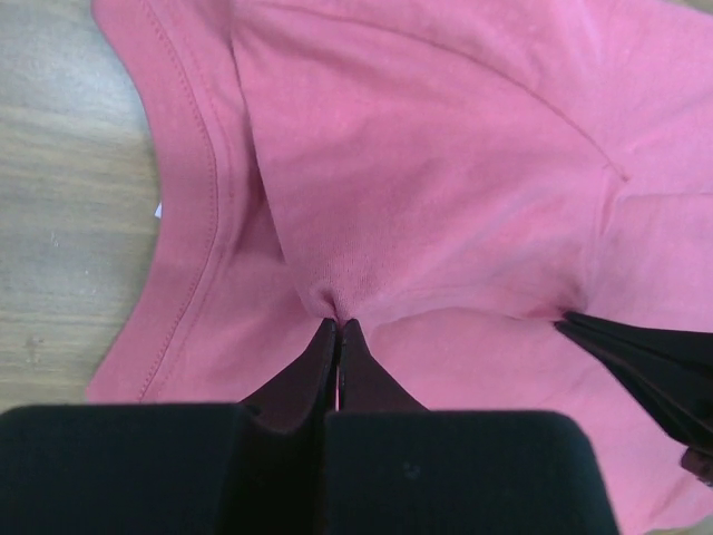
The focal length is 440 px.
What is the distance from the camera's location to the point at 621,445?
349 mm

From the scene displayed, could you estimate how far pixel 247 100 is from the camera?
17.8cm

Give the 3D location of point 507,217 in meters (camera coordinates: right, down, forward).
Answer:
(0.074, -0.028, 0.219)

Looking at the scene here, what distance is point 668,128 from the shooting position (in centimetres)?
26.3

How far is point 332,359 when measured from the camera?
106 millimetres

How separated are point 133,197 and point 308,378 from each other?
0.13 metres

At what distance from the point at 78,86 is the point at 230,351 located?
0.13 meters

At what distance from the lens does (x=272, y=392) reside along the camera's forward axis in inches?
3.30

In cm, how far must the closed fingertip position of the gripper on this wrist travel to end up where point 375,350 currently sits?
9.4

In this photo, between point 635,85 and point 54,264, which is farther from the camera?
point 635,85

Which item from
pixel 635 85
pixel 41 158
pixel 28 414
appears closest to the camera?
pixel 28 414

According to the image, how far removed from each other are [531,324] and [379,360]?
4.15 inches

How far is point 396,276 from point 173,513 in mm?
162

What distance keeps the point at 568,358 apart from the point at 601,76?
0.581 ft

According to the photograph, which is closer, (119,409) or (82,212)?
(119,409)

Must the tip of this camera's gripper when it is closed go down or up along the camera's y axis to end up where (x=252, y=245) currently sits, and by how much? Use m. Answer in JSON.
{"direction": "up", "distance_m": 0.031}

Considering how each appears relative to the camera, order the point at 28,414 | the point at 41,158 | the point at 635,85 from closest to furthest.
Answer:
the point at 28,414
the point at 41,158
the point at 635,85

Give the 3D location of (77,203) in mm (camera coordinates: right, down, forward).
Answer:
(-112, -28, 172)

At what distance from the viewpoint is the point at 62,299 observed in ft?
0.59

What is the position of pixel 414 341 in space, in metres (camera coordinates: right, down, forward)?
(0.031, 0.039, 0.247)

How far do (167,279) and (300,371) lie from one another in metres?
0.12

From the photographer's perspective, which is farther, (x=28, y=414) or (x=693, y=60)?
(x=693, y=60)

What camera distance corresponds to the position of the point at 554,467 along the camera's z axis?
0.099ft

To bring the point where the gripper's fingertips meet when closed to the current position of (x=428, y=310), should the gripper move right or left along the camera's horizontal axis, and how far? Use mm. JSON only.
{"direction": "right", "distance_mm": 43}

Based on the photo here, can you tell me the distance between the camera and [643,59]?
24.4cm

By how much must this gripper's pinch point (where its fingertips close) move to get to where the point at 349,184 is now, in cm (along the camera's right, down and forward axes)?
(0.2, -5.8, 4.5)

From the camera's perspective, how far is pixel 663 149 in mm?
267
